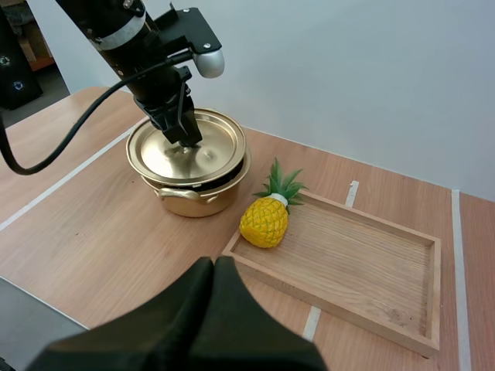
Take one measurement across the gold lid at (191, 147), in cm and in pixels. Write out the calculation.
Actual span ≈ 16.3 cm
Endpoints: (128, 159), (244, 138)
Apparent span = √((244 − 128)² + (159 − 138)²) = 118 px
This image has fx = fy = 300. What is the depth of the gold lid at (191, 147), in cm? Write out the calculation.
Depth = focal length × actual span ÷ apparent span = 300 × 16.3 ÷ 118 = 41.4 cm
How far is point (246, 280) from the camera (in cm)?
38.2
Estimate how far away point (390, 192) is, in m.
0.51
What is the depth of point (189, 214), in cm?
44.0
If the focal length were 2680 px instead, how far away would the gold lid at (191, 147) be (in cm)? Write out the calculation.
Depth = focal length × actual span ÷ apparent span = 2680 × 16.3 ÷ 118 = 370.2 cm
